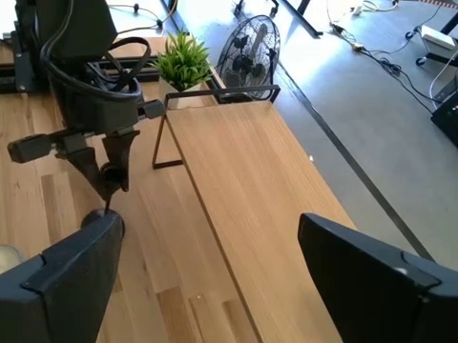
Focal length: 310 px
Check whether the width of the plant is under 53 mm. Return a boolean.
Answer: false
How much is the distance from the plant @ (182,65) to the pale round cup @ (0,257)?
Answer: 447 mm
